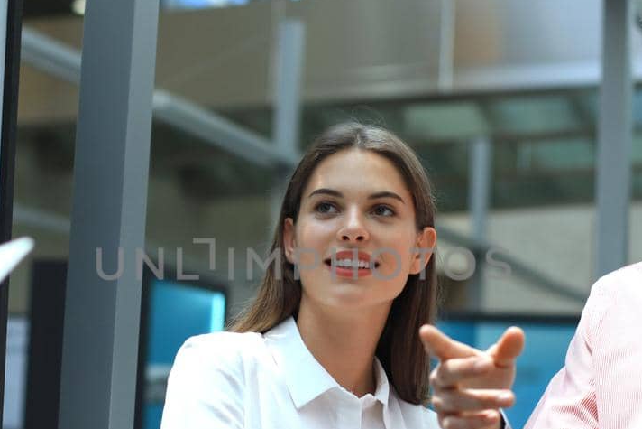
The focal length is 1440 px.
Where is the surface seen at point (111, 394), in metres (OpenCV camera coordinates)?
(-0.26, 0.22, 1.79)

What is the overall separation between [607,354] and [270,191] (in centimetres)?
969

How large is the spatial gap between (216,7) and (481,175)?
2.28 metres

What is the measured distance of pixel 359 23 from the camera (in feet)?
29.7

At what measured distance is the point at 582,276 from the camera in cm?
1273

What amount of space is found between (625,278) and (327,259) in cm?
43

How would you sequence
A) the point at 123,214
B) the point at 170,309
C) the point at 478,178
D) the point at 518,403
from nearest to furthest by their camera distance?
the point at 123,214
the point at 170,309
the point at 518,403
the point at 478,178

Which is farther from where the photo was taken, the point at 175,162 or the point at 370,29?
the point at 175,162

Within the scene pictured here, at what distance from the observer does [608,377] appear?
6.41 ft

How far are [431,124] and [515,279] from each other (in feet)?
7.65

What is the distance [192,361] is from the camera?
6.24 ft

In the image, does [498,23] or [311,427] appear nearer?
[311,427]

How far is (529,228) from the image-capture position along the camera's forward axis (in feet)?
42.2

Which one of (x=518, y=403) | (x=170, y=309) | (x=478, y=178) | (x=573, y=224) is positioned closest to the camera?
(x=170, y=309)

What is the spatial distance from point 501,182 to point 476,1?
2863 millimetres

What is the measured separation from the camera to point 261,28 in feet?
30.2

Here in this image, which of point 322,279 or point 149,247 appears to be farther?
point 149,247

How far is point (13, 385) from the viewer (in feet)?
18.3

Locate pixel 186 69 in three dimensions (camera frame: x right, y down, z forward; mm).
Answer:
(-877, -943, 9366)

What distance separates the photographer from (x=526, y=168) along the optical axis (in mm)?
10829

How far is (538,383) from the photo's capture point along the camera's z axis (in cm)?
503

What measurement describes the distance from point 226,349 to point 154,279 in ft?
7.34

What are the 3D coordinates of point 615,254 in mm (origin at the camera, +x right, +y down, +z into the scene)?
(792, 107, 3874)
